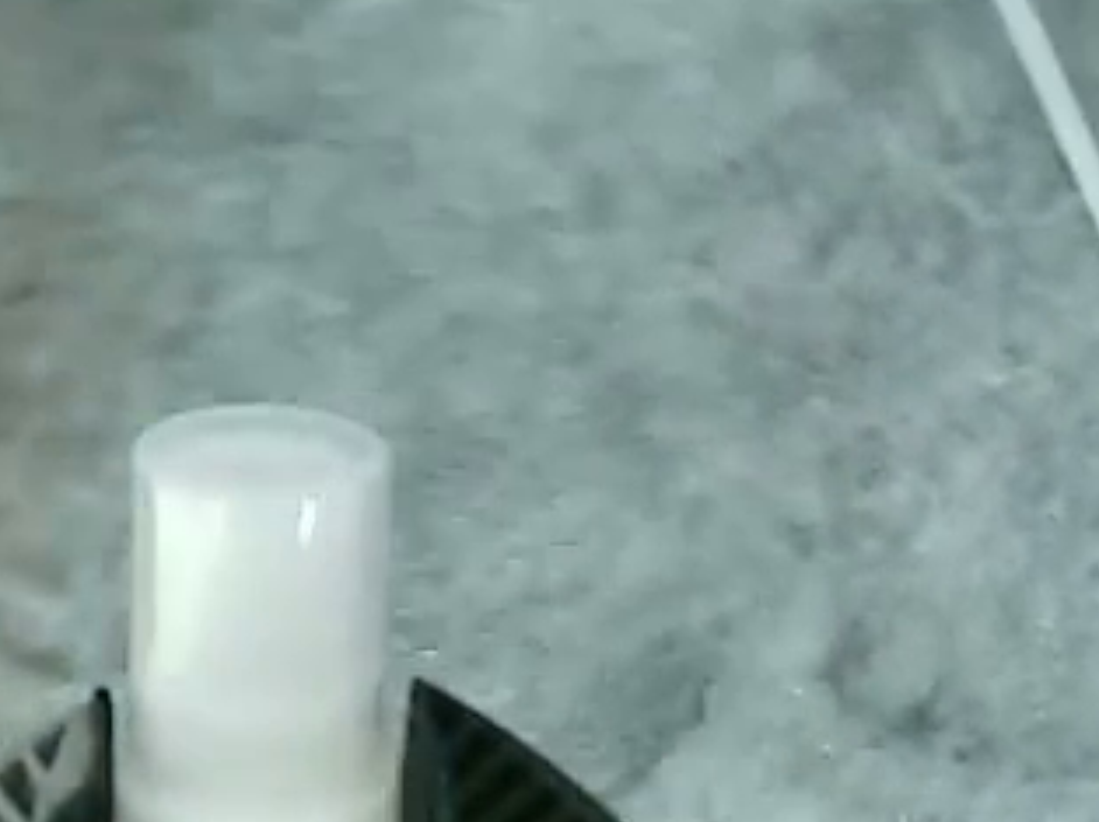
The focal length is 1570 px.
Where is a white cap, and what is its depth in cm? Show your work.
Position in the image: (260, 753)
Endpoints: (120, 724), (397, 724)
Size in pixels = 397 - 120 = 277 px
Physical size ≈ 2.2 cm
Depth = focal length × physical size / size in pixels = 1570 × 2.2 / 277 = 12.5 cm
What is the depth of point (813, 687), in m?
0.217
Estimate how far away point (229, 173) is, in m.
0.212
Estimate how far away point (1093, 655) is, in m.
0.211
